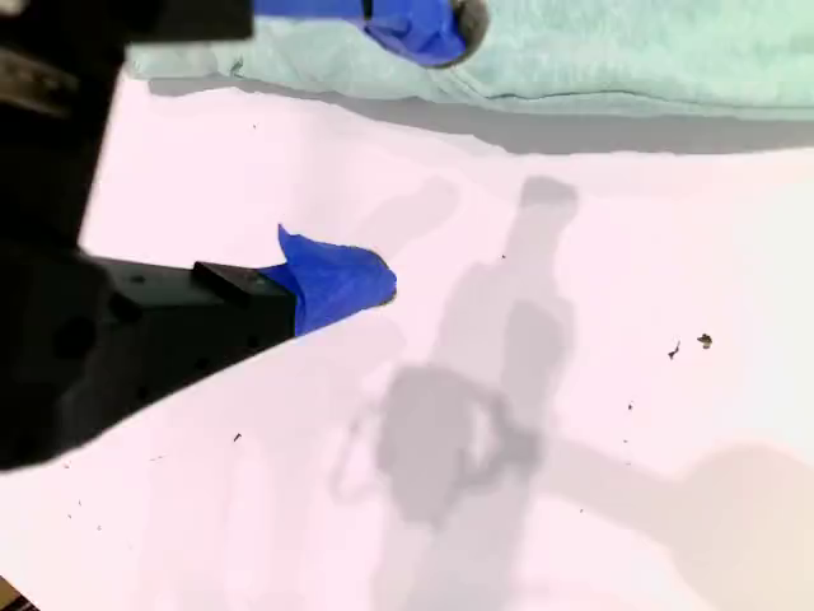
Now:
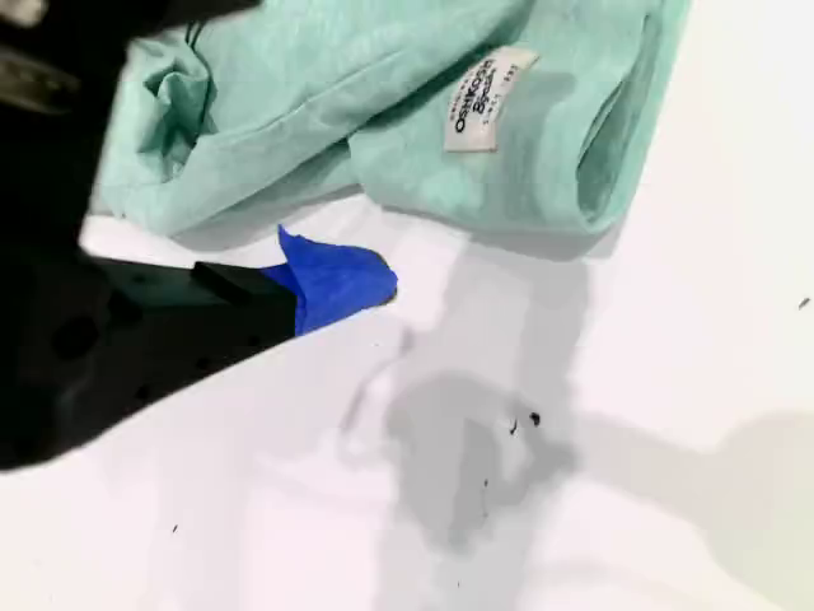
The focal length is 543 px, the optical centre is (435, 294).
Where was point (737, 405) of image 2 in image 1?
out of view
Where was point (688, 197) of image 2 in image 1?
out of view
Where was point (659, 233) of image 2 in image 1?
out of view
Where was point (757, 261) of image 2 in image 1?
out of view
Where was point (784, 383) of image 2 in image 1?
out of view
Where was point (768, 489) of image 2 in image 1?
out of view
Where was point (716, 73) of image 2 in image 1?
out of view
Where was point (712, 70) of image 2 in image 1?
out of view
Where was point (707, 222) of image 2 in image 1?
out of view
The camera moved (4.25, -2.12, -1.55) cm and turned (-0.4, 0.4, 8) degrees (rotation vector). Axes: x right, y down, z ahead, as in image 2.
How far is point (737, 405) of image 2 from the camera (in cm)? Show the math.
Same point in image 1: out of view, so can't triangulate
Depth ≈ 12.3 cm
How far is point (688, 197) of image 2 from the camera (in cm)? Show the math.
Same point in image 1: out of view, so can't triangulate
Depth ≈ 13.0 cm
